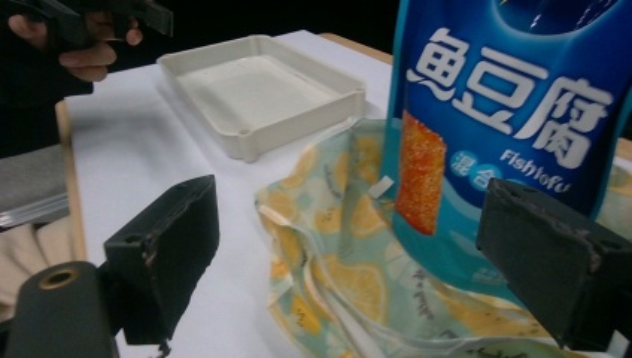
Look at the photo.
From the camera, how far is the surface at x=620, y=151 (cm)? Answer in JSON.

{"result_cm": 38.9}

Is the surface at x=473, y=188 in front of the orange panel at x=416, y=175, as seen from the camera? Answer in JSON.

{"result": true}

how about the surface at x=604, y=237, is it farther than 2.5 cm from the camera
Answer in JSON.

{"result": true}

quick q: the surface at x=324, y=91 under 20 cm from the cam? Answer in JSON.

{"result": false}

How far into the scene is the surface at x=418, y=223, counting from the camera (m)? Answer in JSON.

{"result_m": 0.239}

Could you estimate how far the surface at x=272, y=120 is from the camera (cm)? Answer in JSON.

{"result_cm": 44.0}

